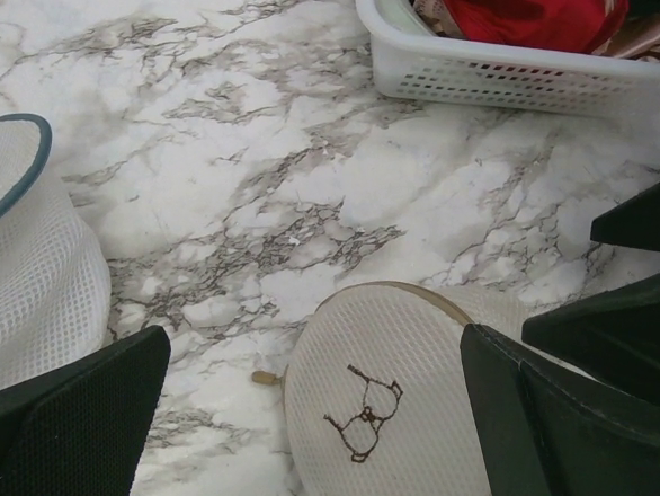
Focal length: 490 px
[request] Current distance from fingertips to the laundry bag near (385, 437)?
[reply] ~15.0 cm.
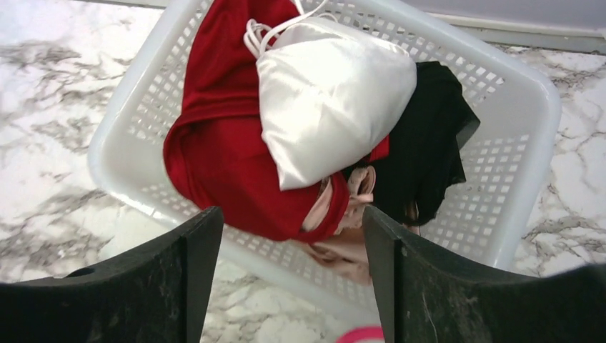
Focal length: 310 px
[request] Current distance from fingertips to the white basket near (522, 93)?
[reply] ~25.9 cm.
